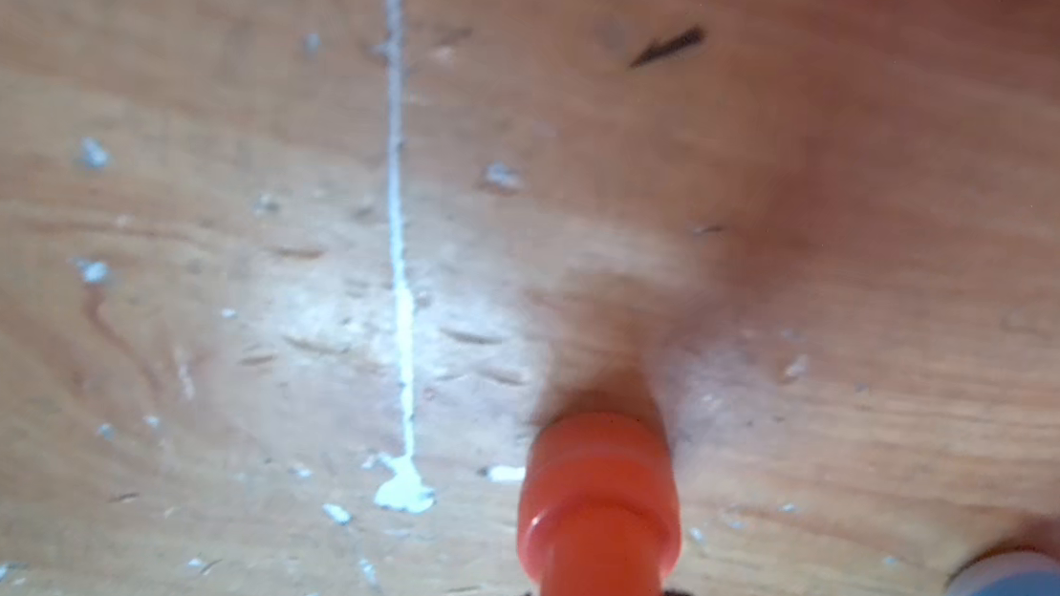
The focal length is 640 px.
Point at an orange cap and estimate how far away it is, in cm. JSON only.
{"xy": [601, 514], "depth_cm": 9.4}
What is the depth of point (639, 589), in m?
0.087
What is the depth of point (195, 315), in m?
0.099
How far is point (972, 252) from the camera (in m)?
0.094
